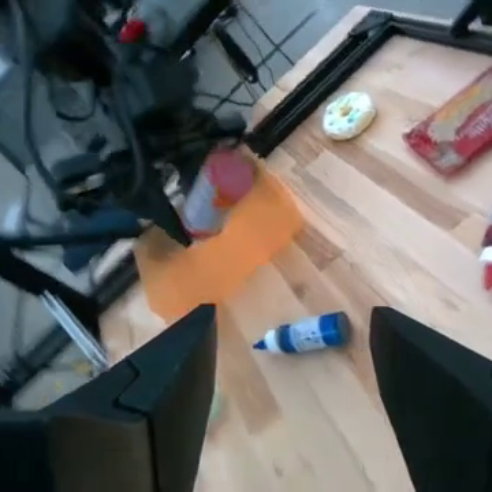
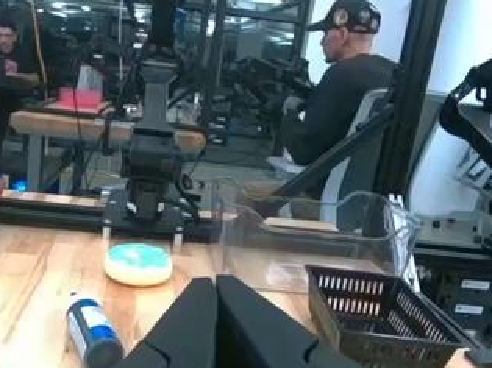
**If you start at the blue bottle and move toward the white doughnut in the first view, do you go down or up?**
up

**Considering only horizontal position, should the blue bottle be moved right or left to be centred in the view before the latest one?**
left

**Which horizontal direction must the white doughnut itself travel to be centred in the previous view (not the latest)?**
left

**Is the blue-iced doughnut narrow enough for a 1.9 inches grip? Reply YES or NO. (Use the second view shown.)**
NO

